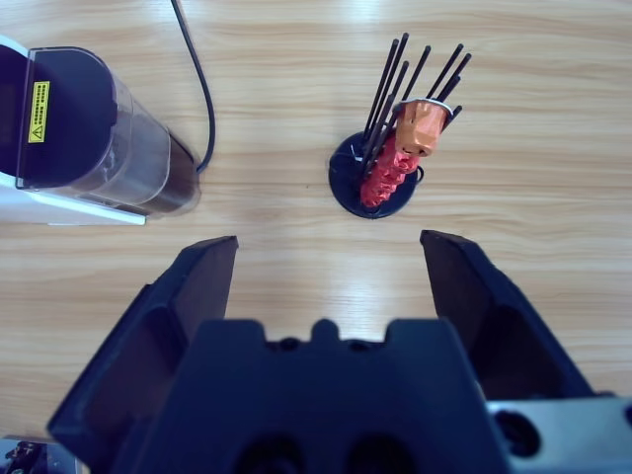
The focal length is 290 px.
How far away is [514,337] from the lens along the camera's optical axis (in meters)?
0.07

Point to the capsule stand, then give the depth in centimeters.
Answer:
(380,168), 25.0 centimeters

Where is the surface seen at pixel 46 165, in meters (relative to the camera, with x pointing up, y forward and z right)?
(0.059, 0.199, -0.193)

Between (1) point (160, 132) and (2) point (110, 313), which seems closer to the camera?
(1) point (160, 132)

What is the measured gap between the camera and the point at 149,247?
0.36 meters

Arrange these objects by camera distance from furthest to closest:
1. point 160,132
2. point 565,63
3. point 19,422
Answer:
point 565,63
point 19,422
point 160,132

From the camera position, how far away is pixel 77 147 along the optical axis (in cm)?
20.0

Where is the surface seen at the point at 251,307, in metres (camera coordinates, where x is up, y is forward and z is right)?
(-0.070, 0.363, -0.090)

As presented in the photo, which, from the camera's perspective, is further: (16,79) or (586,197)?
(586,197)

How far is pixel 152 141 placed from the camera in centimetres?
25.3

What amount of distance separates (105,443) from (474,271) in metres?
0.10

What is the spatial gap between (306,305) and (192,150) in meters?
0.24

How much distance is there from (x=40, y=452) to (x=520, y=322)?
52.0 centimetres

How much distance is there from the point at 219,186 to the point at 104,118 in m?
0.17

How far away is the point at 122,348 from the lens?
0.06 meters

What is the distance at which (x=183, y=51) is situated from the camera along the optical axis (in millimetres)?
373

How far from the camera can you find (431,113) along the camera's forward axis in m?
0.17

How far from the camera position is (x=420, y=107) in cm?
17.0
